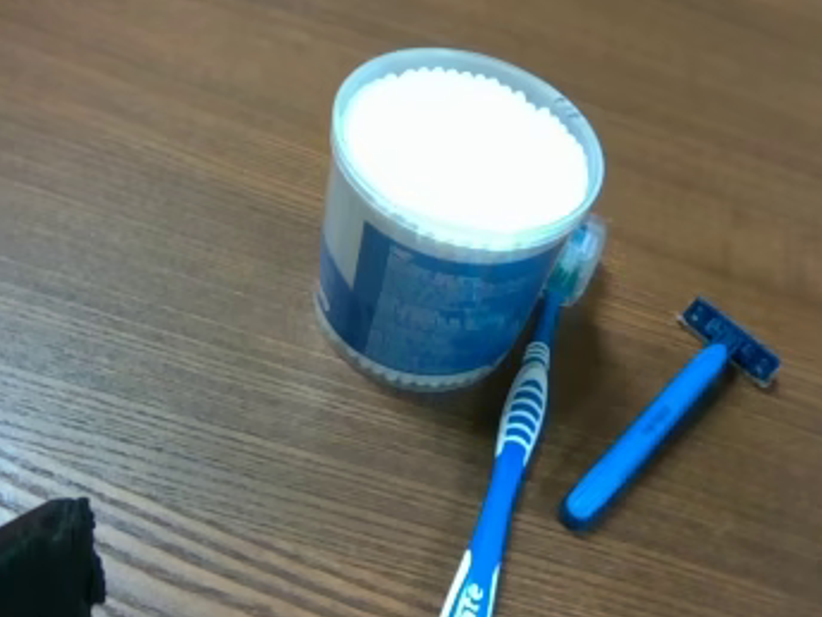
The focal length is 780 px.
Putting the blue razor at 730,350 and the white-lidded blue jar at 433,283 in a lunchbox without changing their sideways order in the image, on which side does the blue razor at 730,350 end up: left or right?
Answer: right
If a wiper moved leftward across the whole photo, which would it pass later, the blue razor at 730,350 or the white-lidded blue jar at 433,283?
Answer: the white-lidded blue jar
